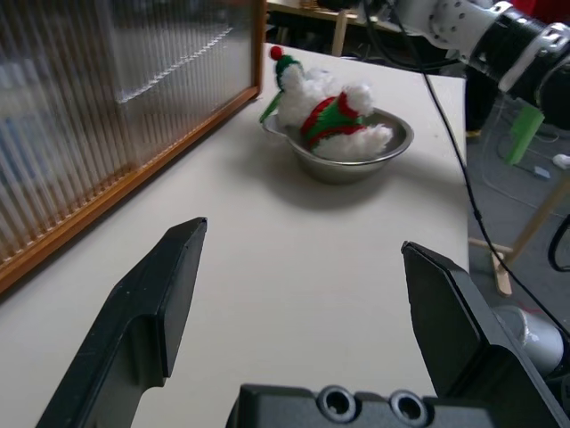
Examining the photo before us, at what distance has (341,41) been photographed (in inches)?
36.65

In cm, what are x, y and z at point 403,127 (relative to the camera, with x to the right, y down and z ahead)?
(11.9, -8.8, 35.1)

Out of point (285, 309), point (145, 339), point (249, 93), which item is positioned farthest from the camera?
point (249, 93)

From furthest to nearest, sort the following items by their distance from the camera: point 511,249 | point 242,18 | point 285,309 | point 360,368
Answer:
1. point 511,249
2. point 242,18
3. point 285,309
4. point 360,368

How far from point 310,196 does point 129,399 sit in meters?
0.271

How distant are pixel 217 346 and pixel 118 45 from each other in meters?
0.214

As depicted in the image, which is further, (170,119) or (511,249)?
(511,249)

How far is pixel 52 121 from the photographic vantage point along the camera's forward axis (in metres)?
0.218

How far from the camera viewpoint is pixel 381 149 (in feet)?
1.092

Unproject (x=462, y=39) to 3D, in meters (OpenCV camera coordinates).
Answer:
(0.167, -0.165, 0.326)

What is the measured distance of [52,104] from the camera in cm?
21.4

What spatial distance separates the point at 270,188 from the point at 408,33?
0.724ft

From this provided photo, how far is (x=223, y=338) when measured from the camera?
0.711ft

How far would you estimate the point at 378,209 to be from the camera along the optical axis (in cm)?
32.0

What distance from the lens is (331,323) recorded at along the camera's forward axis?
22.9 cm

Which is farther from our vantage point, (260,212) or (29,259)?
(260,212)

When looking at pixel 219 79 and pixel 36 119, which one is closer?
pixel 36 119

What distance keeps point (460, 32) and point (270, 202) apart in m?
0.239

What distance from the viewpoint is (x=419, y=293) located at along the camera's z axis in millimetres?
98

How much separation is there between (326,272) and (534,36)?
0.267 metres

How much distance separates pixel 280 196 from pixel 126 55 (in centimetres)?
16.4

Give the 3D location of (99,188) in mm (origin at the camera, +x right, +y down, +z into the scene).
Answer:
(-142, -20, 267)

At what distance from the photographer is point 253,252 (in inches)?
10.68
